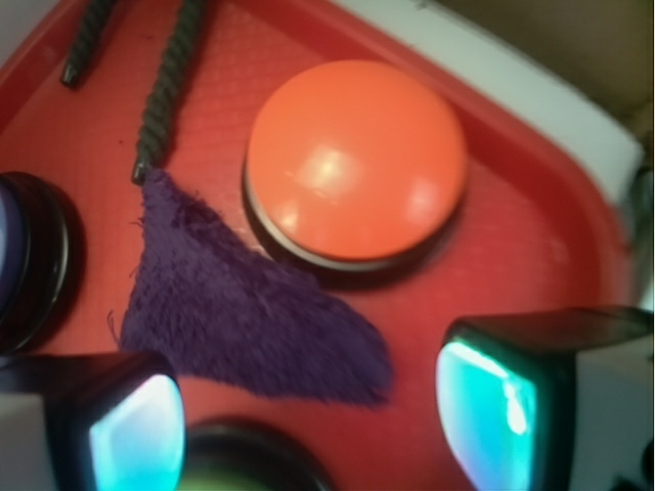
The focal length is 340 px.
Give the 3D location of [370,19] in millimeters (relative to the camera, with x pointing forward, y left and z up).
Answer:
(162, -30, 115)

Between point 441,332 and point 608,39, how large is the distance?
0.489ft

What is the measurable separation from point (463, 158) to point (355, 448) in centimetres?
11.2

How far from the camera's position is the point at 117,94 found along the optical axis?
16.3cm

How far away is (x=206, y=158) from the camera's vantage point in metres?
0.151

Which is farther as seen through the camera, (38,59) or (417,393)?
(38,59)

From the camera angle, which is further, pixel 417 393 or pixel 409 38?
pixel 409 38

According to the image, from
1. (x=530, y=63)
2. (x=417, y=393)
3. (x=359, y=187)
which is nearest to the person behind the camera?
(x=359, y=187)

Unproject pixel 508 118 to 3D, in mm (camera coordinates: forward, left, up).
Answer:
(131, -79, 53)

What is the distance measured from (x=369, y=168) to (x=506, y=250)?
72mm

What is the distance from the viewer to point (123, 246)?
0.147 m

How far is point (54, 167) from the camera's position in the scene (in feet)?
0.520

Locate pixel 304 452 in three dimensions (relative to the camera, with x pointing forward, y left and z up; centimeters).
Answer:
(12.2, 0.2, -7.5)

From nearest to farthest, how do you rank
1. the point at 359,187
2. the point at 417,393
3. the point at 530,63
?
the point at 359,187 → the point at 417,393 → the point at 530,63

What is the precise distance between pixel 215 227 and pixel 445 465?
12.5 cm

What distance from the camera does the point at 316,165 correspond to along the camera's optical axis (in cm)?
10.8

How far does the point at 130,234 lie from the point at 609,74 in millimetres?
233

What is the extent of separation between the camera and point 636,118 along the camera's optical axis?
0.466 feet

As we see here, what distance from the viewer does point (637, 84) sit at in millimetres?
134

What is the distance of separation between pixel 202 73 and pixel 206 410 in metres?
0.153

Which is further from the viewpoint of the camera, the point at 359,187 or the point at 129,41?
the point at 129,41

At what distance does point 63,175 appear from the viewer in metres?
0.157

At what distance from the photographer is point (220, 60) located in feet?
0.527
